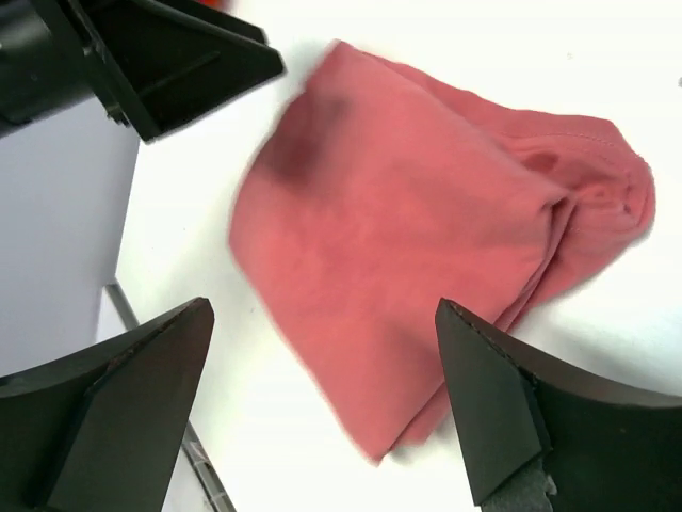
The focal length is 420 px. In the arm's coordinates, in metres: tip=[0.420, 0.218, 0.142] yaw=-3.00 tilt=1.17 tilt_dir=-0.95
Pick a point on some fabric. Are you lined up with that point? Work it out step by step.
Fabric: at (441, 219)
Spot straight below the gripper: (477, 304)
Gap right in the picture ≈ -0.016 m
Gap up in the picture ≈ 0.046 m
Picture right, in the arm's axes = (cos(yaw), sin(yaw)) = (cos(-3.00), sin(-3.00)) = (-0.990, -0.141)
Picture up, in the arm's axes = (-sin(yaw), cos(yaw)) = (0.141, -0.990)
Move = gap right × picture right + gap up × picture up = -0.016 × (-0.990, -0.141) + 0.046 × (0.141, -0.990) = (0.022, -0.043) m
New position = tip + move = (0.420, 0.218) + (0.022, -0.043) = (0.442, 0.175) m
Length of the move = √(0.022² + (-0.043)²) = 0.048 m
Lined up (within 0.02 m)? 0.048 ≥ 0.02, so no
